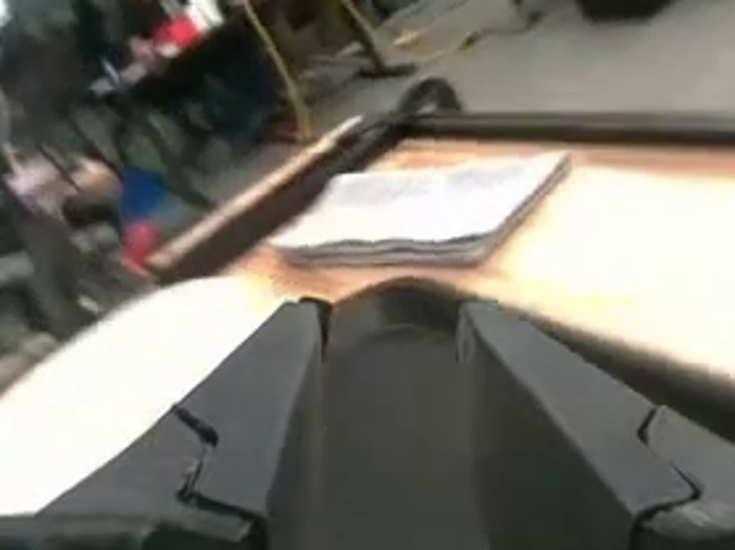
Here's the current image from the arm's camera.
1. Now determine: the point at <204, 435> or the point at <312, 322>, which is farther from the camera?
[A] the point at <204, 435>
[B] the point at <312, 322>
[B] the point at <312, 322>
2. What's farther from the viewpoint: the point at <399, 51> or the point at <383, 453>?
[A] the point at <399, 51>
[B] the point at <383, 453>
[A] the point at <399, 51>
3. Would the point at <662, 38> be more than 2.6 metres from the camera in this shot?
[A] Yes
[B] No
[A] Yes
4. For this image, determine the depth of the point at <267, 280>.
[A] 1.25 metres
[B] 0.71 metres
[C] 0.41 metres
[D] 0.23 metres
[B] 0.71 metres
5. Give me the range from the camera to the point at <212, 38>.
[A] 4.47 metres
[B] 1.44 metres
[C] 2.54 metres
[A] 4.47 metres
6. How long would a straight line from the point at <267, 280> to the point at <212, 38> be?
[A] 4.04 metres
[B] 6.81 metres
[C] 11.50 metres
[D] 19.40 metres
[A] 4.04 metres
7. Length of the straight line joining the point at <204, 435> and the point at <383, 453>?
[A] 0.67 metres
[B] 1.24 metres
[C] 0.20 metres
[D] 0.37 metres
[D] 0.37 metres
